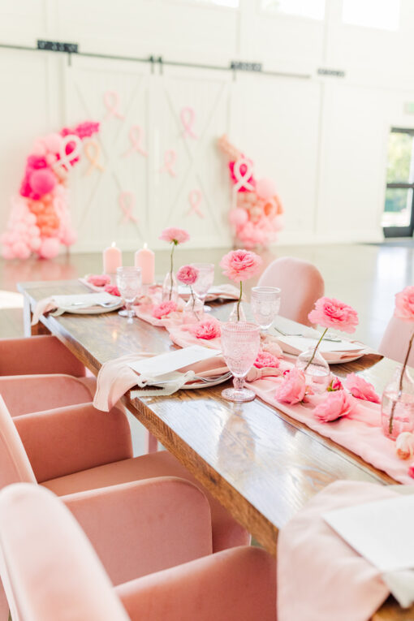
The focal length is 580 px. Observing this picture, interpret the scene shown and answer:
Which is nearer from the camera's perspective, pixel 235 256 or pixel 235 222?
pixel 235 256

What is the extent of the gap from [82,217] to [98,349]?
7.37 meters

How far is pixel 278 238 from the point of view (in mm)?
10273

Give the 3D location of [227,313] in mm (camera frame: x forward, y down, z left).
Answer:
(2203, 12, -79)

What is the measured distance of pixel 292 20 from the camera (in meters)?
9.70

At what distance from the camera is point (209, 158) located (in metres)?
9.49

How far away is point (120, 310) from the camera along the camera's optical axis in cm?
220

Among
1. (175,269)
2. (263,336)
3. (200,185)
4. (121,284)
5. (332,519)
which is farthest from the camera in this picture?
(200,185)

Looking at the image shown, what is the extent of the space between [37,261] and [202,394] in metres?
6.87

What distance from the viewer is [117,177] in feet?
29.0

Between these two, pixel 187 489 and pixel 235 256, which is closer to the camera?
pixel 187 489

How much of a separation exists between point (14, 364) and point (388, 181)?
10812mm

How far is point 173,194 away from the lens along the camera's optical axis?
9.32m

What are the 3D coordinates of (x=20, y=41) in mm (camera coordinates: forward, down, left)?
(7895, -3677, 2550)

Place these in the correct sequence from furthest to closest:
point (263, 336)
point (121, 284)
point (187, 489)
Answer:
1. point (121, 284)
2. point (263, 336)
3. point (187, 489)

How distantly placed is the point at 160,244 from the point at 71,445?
312 inches

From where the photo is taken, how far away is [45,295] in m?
2.52

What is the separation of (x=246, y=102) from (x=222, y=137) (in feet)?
2.60

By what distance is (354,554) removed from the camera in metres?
0.73

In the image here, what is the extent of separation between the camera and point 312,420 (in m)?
1.19

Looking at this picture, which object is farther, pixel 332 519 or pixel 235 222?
pixel 235 222

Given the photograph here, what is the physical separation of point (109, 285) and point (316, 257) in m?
6.59

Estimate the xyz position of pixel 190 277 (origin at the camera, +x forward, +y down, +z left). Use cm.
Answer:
(191, -11, 6)
